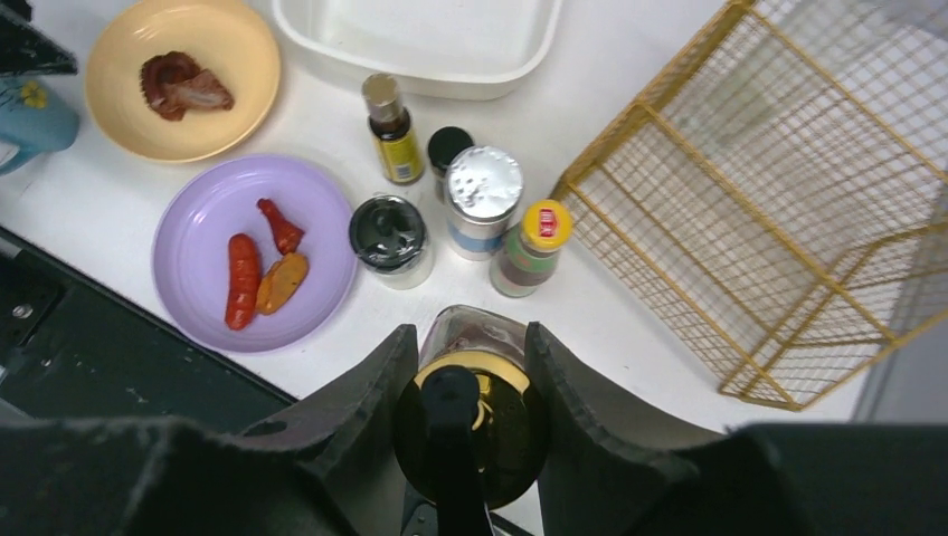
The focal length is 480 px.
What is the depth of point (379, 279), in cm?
46.9
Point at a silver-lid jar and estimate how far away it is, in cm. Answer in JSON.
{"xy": [485, 175], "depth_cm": 35.5}
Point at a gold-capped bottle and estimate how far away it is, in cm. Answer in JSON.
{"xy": [389, 117], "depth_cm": 38.0}
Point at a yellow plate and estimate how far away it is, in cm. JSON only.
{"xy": [211, 28], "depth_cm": 52.8}
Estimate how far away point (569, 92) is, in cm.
53.5
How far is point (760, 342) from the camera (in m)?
0.49
